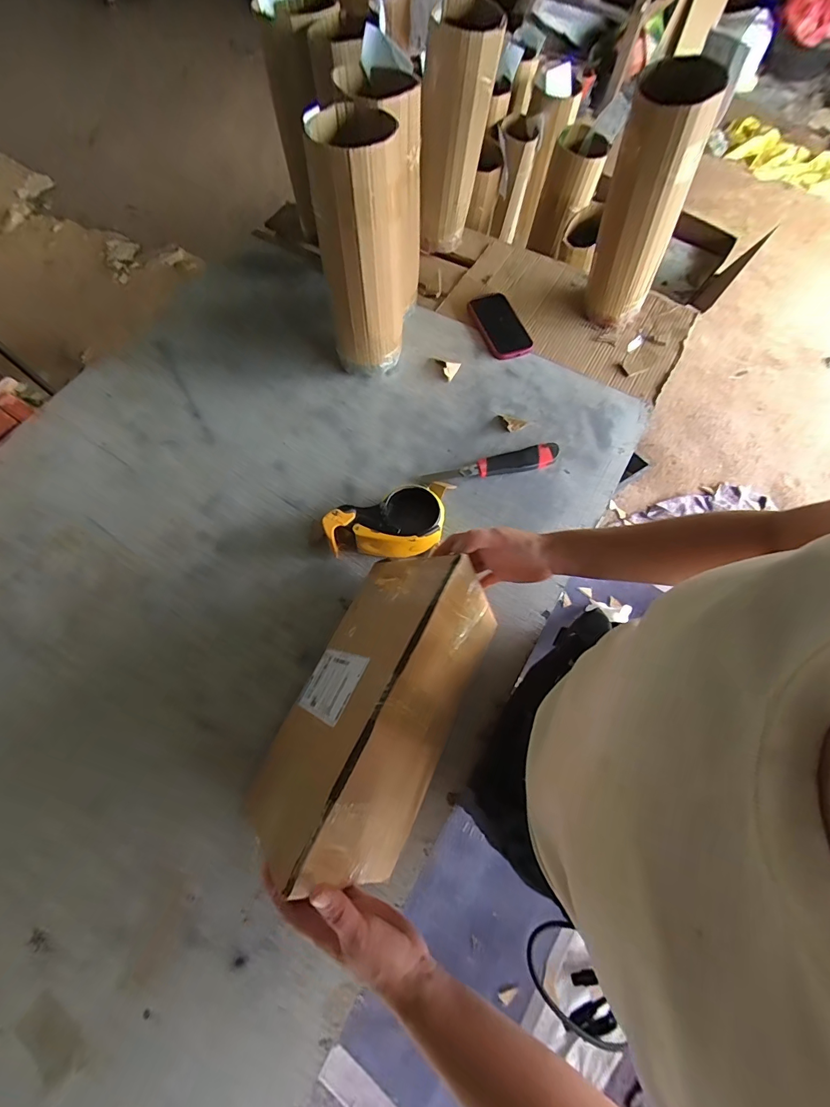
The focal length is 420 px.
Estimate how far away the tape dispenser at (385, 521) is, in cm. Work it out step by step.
Edge pixels: (328, 544), (444, 508)
Physical size ~ 18.0 cm
Size in the image = sqrt((444 - 328)**2 + (544 - 508)**2) = 121 px
Depth = focal length * physical size / size in the image = 420 * 18.0 / 121 = 62.5 cm
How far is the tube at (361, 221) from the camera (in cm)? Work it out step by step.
Edge pixels: (350, 101), (390, 369)
Physical size ~ 41.3 cm
Size in the image = sqrt((390 - 350)**2 + (369 - 101)**2) = 271 px
Depth = focal length * physical size / size in the image = 420 * 41.3 / 271 = 64.0 cm
